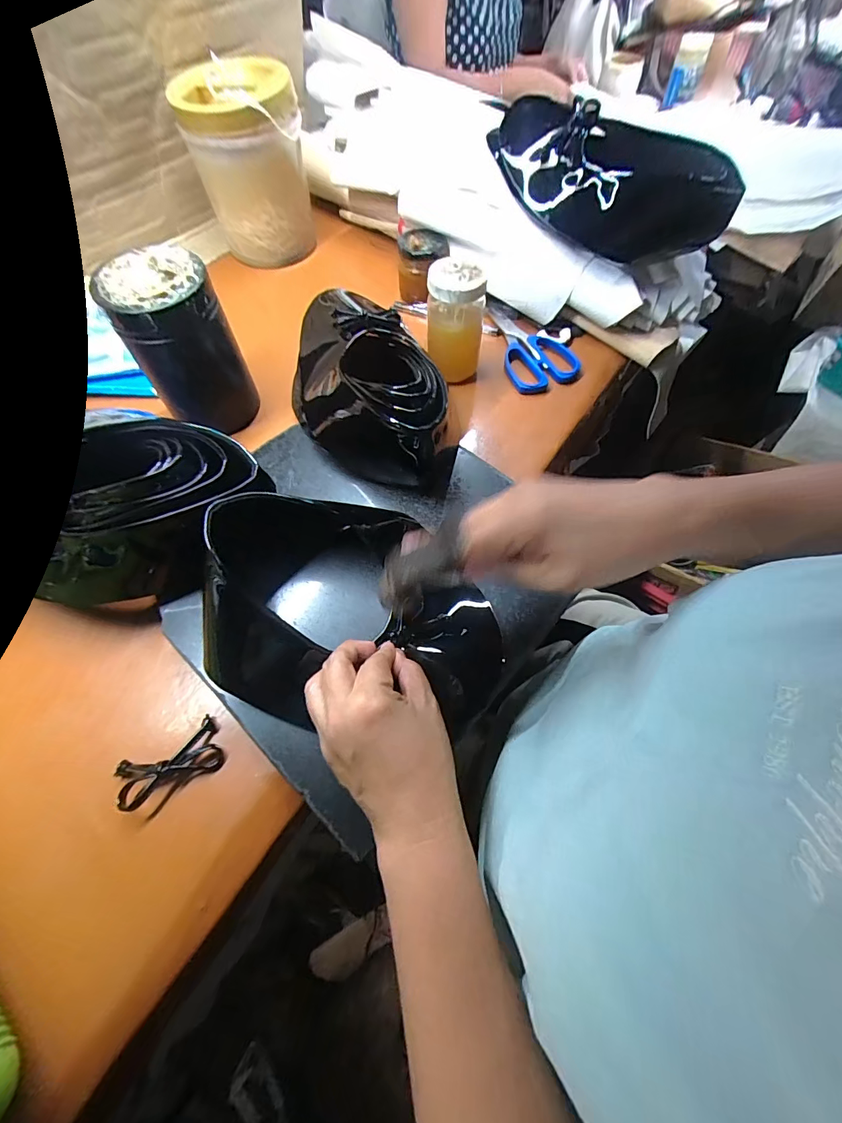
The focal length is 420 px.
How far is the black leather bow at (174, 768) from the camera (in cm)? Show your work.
Edges: (115, 805), (222, 747)
Actual span ≈ 8.9 cm
Span in the image = √((222 - 115)² + (805 - 747)²) = 122 px
Distance = focal length × actual span / span in the image = 420 × 8.9 / 122 = 30.6 cm
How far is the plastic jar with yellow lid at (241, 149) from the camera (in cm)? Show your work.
Edges: (219, 58), (287, 266)
Actual span ≈ 29.3 cm
Span in the image = √((287 - 219)² + (266 - 58)²) = 219 px
Distance = focal length × actual span / span in the image = 420 × 29.3 / 219 = 56.2 cm
